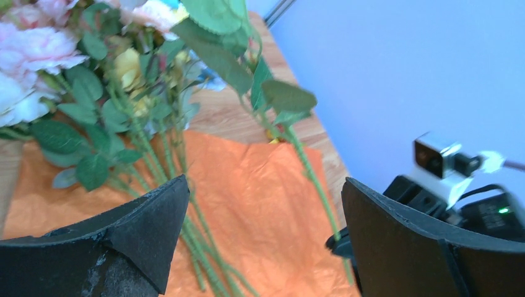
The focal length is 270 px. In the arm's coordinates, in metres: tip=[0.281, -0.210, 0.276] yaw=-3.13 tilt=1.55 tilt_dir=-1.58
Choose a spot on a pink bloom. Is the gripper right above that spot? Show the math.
Pink bloom: pixel (26, 15)
Spot straight below the gripper: (121, 269)
Gap right in the picture ≈ -0.200 m
Gap up in the picture ≈ 0.230 m
Picture right, in the arm's axes = (cos(yaw), sin(yaw)) = (cos(-3.13), sin(-3.13)) = (-1.000, -0.012)
Picture up, in the arm's axes = (-sin(yaw), cos(yaw)) = (0.012, -1.000)
Move = gap right × picture right + gap up × picture up = -0.200 × (-1.000, -0.012) + 0.230 × (0.012, -1.000) = (0.203, -0.228) m
Goal = tip + move = (0.281, -0.210) + (0.203, -0.228) = (0.484, -0.438) m
Length of the move = √(0.203² + (-0.228)²) = 0.305 m
Lined up (within 0.02 m)? 0.305 ≥ 0.02, so no
